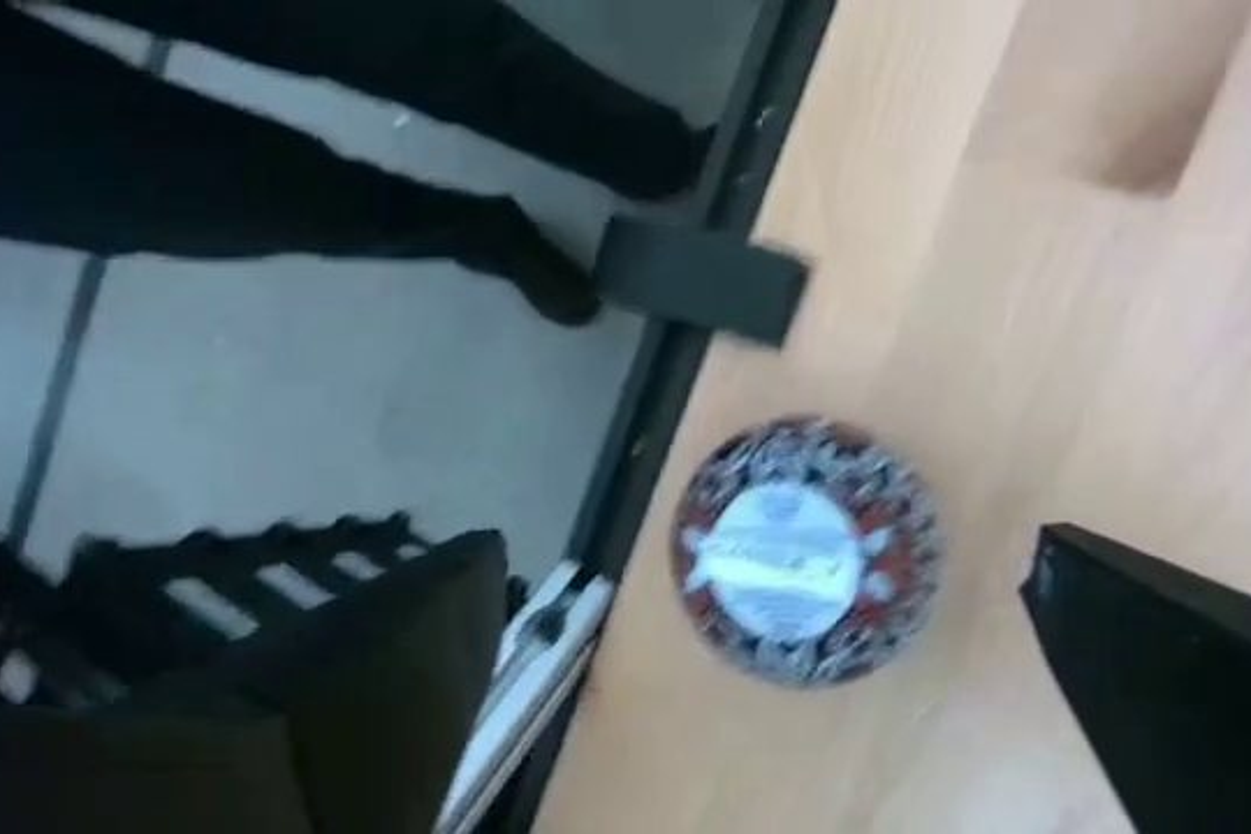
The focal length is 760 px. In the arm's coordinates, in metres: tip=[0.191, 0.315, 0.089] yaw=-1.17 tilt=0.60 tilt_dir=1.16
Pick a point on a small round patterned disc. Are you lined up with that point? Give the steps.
Small round patterned disc: pixel (809, 547)
Where the gripper would land if it went straight down: (848, 530)
Gap right in the image ≈ -0.008 m
Gap up in the image ≈ -0.003 m
Image right, in the arm's axes = (cos(yaw), sin(yaw)) = (cos(-1.17), sin(-1.17)) = (0.390, -0.921)
Image up, in the arm's axes = (-sin(yaw), cos(yaw)) = (0.921, 0.390)
Move = gap right × image right + gap up × image up = -0.008 × (0.390, -0.921) + (-0.003) × (0.921, 0.390) = (-0.006, 0.006) m
New position = tip + move = (0.191, 0.315) + (-0.006, 0.006) = (0.185, 0.321) m
Distance to move = √((-0.006)² + 0.006²) = 0.008 m
Lined up (within 0.02 m)? 0.008 < 0.02, so yes
